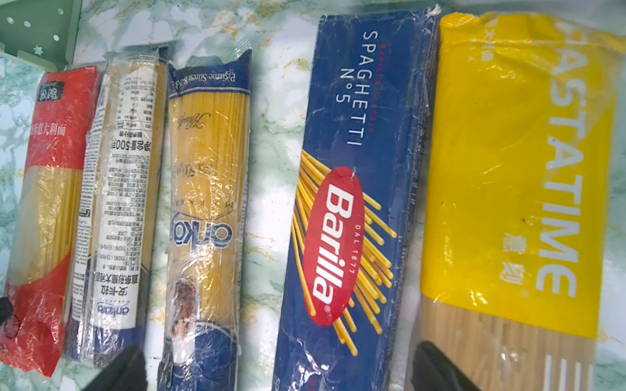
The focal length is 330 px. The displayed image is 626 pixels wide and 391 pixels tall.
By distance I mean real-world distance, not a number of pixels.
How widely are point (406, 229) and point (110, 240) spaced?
0.777 ft

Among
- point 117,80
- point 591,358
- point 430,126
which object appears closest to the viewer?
point 591,358

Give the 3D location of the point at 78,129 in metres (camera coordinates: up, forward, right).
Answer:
(0.063, 0.303, -0.237)

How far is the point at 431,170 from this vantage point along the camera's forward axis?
19.2cm

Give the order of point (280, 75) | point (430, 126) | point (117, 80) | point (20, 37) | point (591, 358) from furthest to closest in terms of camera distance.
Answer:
point (20, 37)
point (117, 80)
point (280, 75)
point (430, 126)
point (591, 358)

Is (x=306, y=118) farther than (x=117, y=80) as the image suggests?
No

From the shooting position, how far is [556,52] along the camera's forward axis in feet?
0.570

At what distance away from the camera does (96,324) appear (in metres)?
0.265

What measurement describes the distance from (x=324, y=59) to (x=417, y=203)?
10.2cm

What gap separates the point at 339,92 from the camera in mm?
198

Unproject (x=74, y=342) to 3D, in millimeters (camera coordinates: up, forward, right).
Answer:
(-120, 272, -209)

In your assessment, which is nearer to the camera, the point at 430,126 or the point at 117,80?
the point at 430,126

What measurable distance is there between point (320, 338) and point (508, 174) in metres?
0.125

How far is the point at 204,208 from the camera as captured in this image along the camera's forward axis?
23.3cm

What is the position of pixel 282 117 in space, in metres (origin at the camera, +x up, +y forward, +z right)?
(0.058, 0.252, -0.024)

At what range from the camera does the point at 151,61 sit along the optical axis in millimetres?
272

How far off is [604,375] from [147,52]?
14.45 inches

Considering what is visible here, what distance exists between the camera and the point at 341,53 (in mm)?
202

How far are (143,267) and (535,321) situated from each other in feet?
0.893

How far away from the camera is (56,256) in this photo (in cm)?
29.8

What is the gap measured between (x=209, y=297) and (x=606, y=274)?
227 mm

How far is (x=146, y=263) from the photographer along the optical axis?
280 mm

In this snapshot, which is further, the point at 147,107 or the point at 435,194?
the point at 147,107
